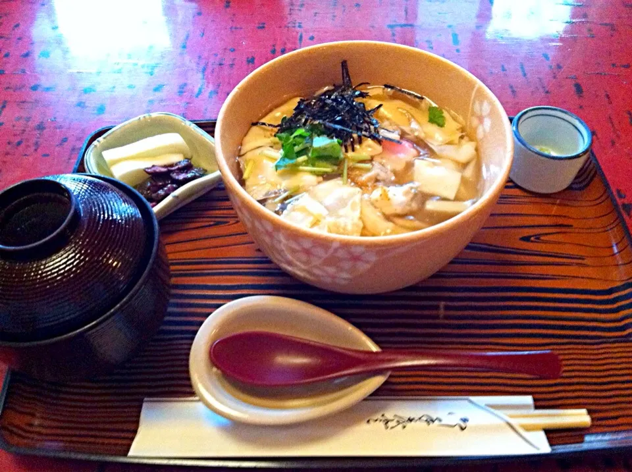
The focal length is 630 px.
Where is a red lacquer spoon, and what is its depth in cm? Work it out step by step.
Pixel: (345, 363)
Opposite edges: (210, 357), (558, 363)
Size in the image = sqrt((558 - 210)^2 + (363 - 357)^2) = 348 px
True size ≈ 17.3 cm
Depth = focal length * true size / size in the image = 630 * 17.3 / 348 = 31.3 cm
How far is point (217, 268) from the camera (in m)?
0.372
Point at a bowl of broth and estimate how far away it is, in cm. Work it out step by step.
Pixel: (363, 162)
Opposite edges: (218, 159), (508, 164)
Size in the image = sqrt((508 - 218)^2 + (164 - 159)^2) = 290 px
True size ≈ 16.7 cm
Depth = focal length * true size / size in the image = 630 * 16.7 / 290 = 36.3 cm
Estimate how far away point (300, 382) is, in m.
0.308
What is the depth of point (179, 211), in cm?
40.4
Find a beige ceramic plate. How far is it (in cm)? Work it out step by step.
Pixel: (278, 397)
Opposite edges: (189, 357), (386, 373)
Size in the image = sqrt((386 - 189)^2 + (373 - 357)^2) = 198 px
True size ≈ 9.9 cm
Depth = focal length * true size / size in the image = 630 * 9.9 / 198 = 31.5 cm
